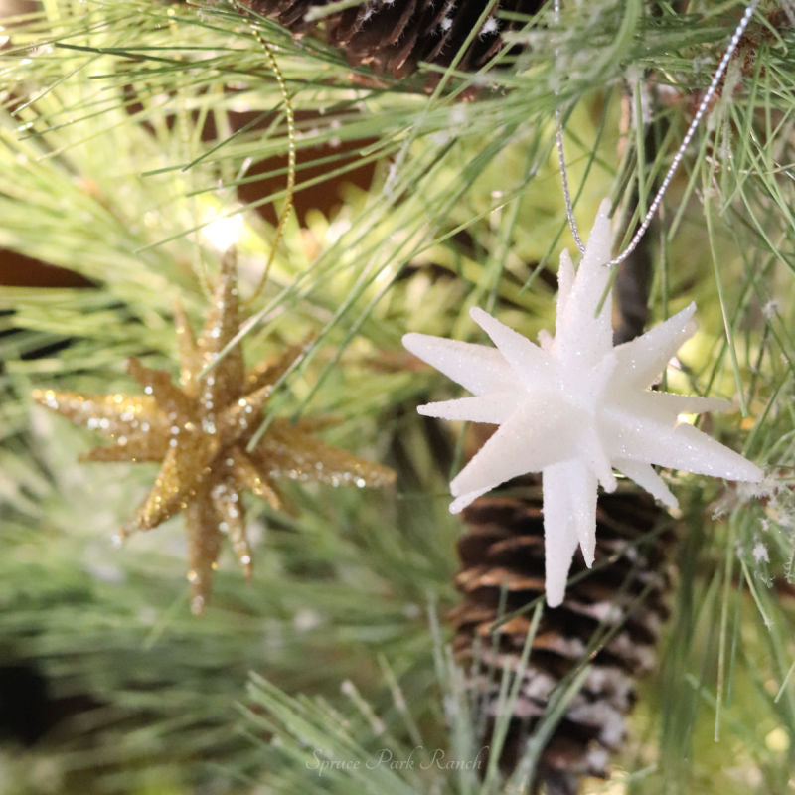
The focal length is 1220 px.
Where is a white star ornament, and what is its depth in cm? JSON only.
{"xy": [576, 408], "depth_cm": 26.8}
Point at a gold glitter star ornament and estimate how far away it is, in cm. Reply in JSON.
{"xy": [209, 438], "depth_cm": 33.7}
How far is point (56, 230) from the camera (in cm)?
41.3
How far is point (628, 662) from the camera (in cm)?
35.7
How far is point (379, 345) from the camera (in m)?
0.43
